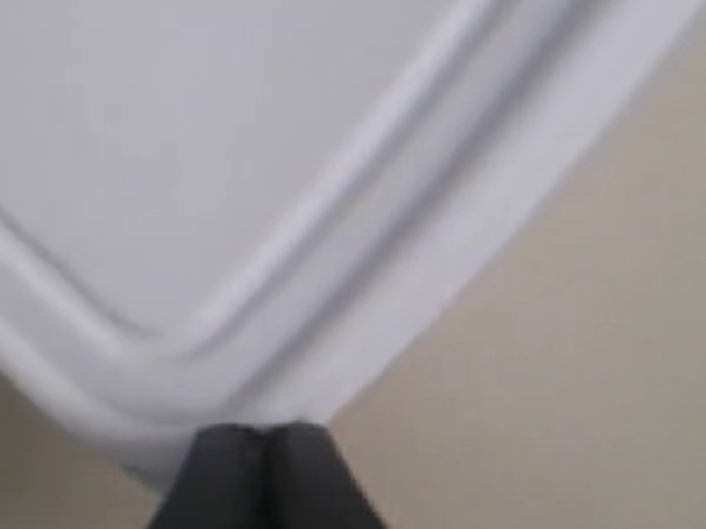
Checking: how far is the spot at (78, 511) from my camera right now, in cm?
It's roughly 22.3 centimeters from the lens.
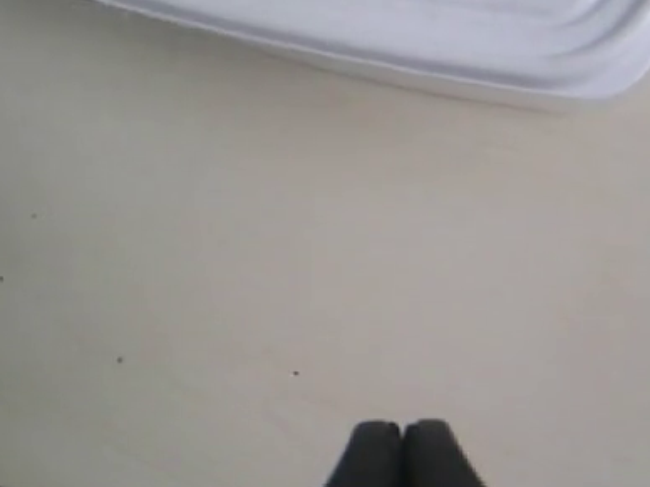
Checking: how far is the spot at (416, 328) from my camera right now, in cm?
It's roughly 25.5 centimeters from the lens.
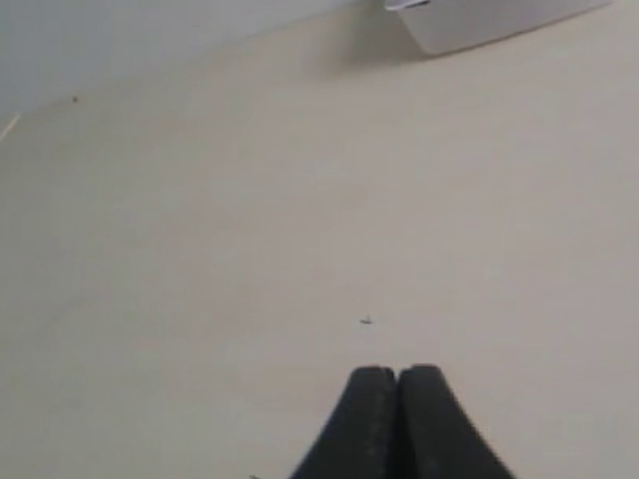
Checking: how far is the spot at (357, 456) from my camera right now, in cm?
It's roughly 9.0 centimeters from the lens.
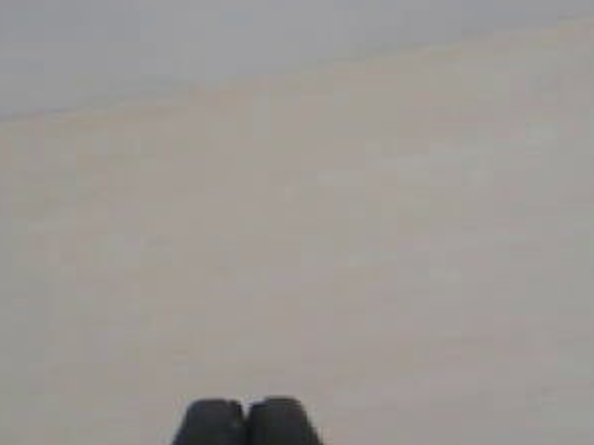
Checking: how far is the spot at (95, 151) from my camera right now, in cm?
It's roughly 63.7 centimeters from the lens.
